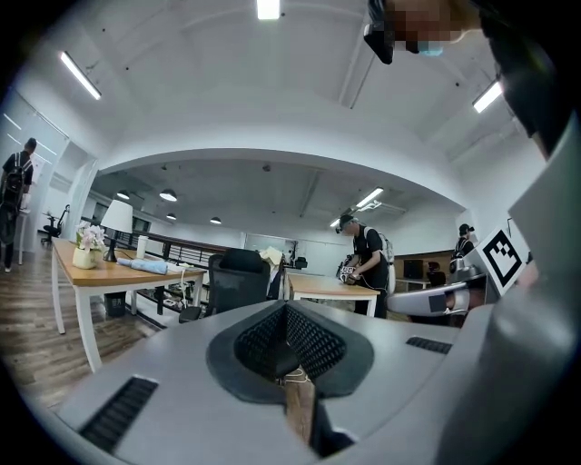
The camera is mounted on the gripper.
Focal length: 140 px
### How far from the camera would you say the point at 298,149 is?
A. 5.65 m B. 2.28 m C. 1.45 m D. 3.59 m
C.

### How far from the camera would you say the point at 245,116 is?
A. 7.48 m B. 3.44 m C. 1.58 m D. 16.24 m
C.

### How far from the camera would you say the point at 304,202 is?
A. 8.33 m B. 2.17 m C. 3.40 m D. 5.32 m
D.

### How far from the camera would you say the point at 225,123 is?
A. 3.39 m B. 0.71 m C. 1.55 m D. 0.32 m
C.

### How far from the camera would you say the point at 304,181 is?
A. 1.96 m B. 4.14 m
B.

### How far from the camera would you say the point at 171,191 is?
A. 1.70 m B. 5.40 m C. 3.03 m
C.

